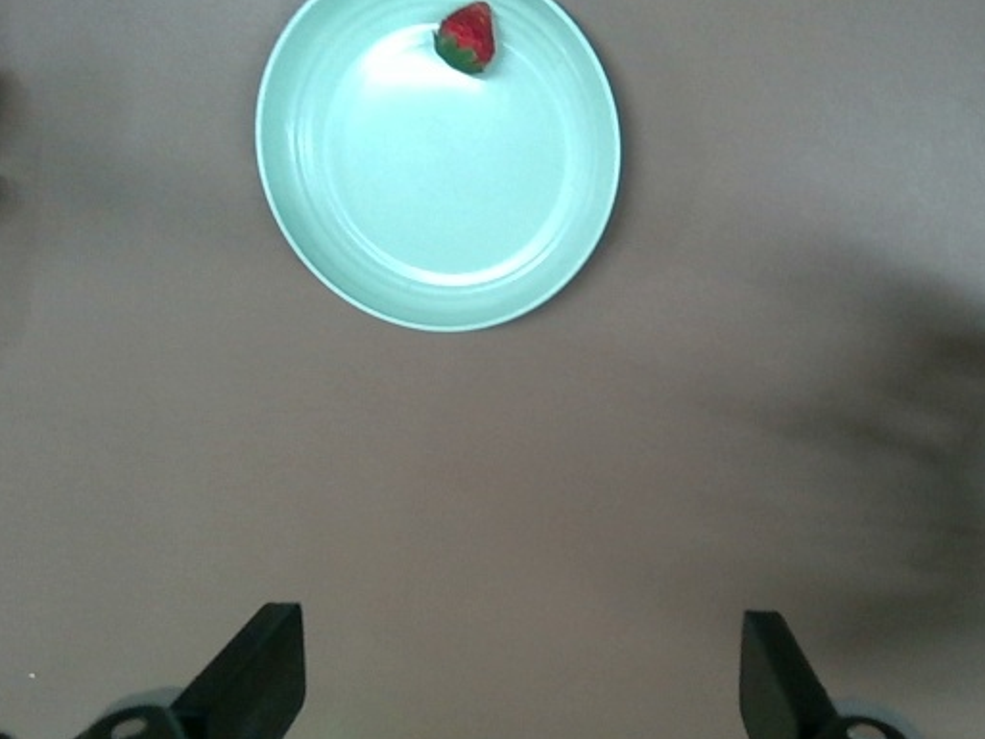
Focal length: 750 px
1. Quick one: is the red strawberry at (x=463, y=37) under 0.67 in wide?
No.
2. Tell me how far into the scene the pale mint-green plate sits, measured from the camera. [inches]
16.9
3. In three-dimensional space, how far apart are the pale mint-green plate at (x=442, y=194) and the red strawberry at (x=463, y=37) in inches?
3.5
